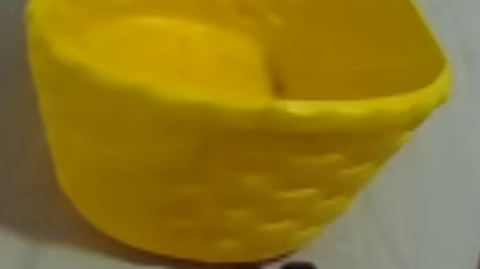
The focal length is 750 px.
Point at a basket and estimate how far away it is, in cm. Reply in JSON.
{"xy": [239, 66], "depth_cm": 48.6}
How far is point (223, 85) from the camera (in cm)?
46.5
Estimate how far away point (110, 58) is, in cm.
45.4
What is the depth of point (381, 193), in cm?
42.9
